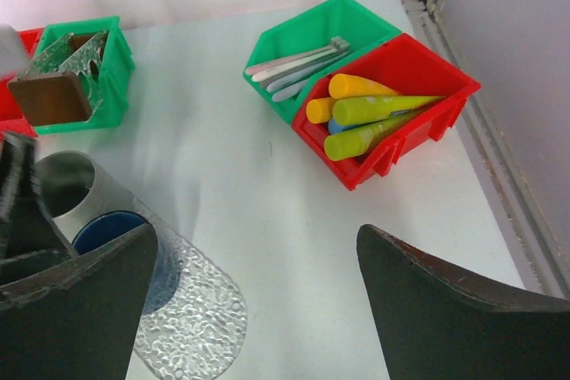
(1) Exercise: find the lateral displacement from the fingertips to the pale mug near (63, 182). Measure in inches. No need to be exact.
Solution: 9 in to the left
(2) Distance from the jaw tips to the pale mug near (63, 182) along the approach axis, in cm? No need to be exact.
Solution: Approximately 19 cm
